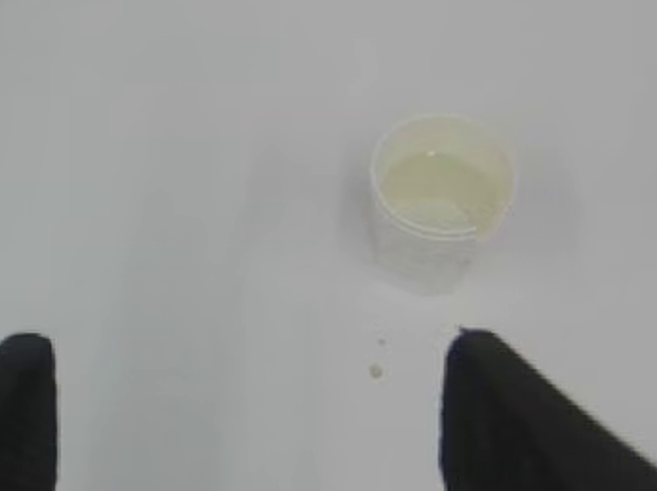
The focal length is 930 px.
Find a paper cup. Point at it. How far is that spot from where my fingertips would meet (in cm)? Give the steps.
Where the fingertips would meet: at (250, 402), depth ≈ 12.0 cm
Paper cup: at (442, 172), depth ≈ 51.4 cm
Ahead = object depth − fingertip depth = 51.4 − 12.0 = 39.4 cm
Right of the fingertips ≈ 11.3 cm
Down from the fingertips ≈ -2.3 cm
Total distance = √(ahead² + right² + down²) = √(39.4² + 11.3² + (-2.3)²) = 41.1 cm
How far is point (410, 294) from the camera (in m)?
0.53
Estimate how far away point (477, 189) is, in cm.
50.3
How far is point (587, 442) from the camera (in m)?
0.09
